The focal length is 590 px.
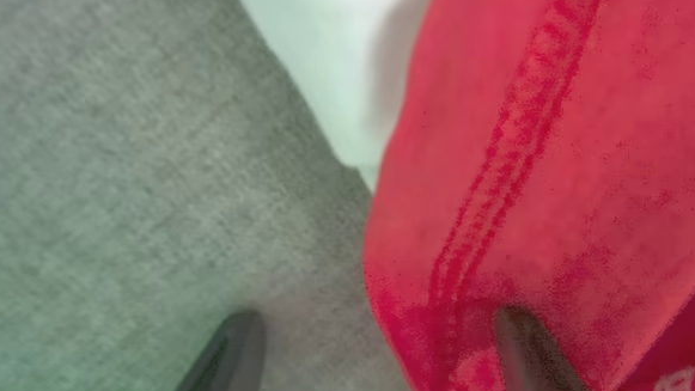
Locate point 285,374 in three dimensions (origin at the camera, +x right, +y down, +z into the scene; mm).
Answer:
(-10, 30, 96)

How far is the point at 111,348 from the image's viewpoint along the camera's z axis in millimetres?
87

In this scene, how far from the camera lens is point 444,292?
3.45 inches

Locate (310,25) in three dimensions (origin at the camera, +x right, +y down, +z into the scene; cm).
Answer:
(-0.4, -2.1, 7.5)

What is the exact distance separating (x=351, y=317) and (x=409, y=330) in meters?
0.01

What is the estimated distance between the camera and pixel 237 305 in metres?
0.09

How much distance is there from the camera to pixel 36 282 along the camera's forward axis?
0.08 m

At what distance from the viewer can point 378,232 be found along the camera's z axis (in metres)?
0.09

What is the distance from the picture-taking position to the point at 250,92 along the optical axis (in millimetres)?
86

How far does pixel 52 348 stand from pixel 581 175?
0.263ft

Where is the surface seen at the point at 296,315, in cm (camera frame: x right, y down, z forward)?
(-0.8, 1.9, 9.4)

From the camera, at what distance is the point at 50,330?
8.4 centimetres

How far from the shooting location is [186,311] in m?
0.09

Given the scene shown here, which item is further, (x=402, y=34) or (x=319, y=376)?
(x=319, y=376)

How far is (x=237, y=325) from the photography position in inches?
3.50

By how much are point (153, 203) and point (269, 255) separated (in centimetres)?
1.9

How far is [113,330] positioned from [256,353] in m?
0.02

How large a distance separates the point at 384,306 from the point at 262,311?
0.063 feet
